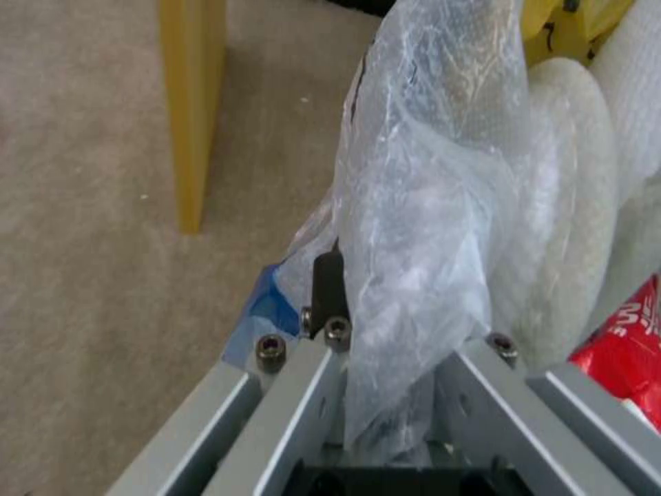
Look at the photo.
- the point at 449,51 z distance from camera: 4.5 inches
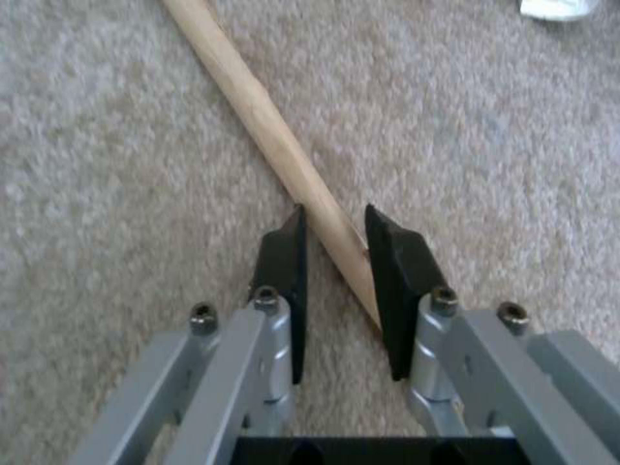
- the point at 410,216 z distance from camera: 6.2 inches
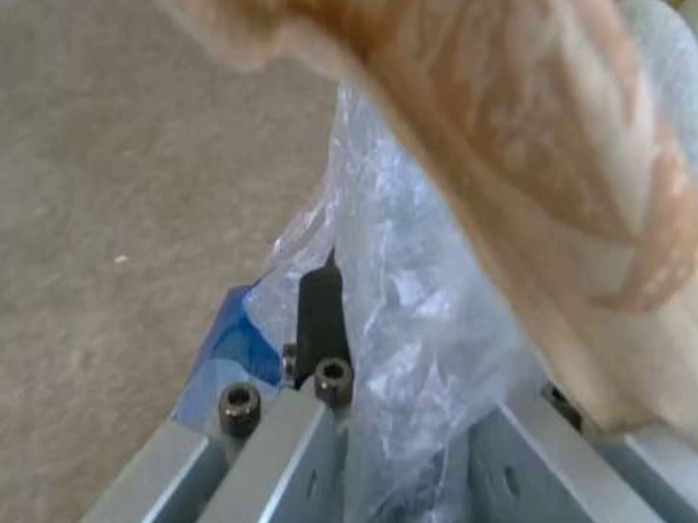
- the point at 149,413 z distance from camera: 14.2 inches
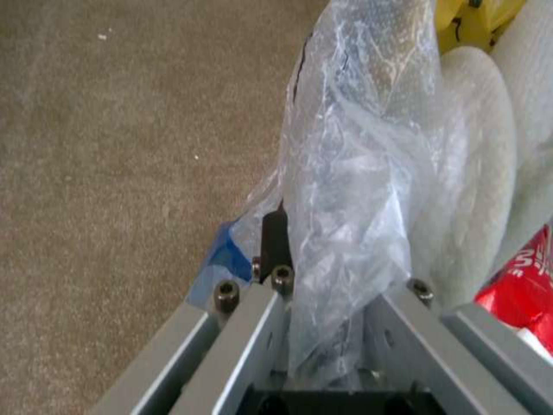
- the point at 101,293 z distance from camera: 12.0 inches
